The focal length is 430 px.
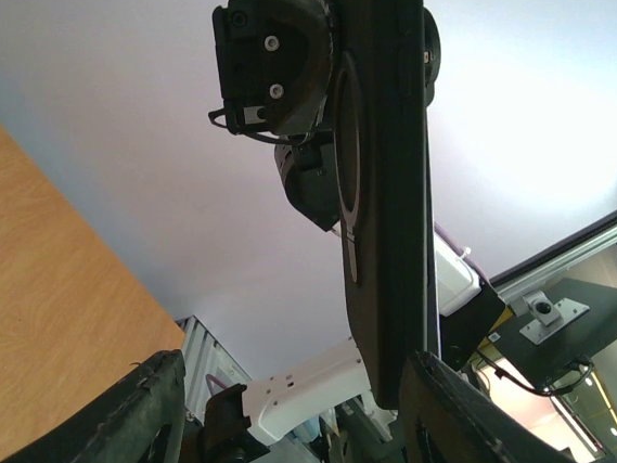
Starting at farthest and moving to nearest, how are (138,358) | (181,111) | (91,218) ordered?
(91,218), (181,111), (138,358)

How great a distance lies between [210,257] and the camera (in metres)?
0.77

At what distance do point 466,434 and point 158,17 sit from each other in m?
0.70

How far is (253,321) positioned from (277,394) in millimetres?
351

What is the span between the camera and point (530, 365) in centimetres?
74.6

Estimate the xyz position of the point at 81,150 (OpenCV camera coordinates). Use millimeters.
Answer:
(-370, -133, 671)

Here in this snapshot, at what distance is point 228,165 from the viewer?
0.71 metres

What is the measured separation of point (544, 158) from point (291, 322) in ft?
1.80

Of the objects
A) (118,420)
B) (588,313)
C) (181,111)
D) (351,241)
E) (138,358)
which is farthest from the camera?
(588,313)

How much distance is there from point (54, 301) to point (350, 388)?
383mm

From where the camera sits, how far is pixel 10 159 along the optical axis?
0.59 metres

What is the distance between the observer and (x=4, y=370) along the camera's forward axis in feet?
1.38

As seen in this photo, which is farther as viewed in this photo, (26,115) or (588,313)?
(588,313)

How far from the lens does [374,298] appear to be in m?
0.11

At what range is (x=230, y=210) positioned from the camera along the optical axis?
74.3 centimetres

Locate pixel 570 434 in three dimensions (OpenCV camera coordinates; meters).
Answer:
(1.888, 1.461, 3.138)

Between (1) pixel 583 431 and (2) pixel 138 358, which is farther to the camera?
(1) pixel 583 431

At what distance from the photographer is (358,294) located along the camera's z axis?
0.411ft

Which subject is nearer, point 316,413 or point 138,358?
point 316,413

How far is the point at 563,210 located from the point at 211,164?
638 millimetres

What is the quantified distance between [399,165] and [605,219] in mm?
875

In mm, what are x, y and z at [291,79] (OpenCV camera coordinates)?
(-8, -70, 195)

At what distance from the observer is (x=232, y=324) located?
83.7 cm
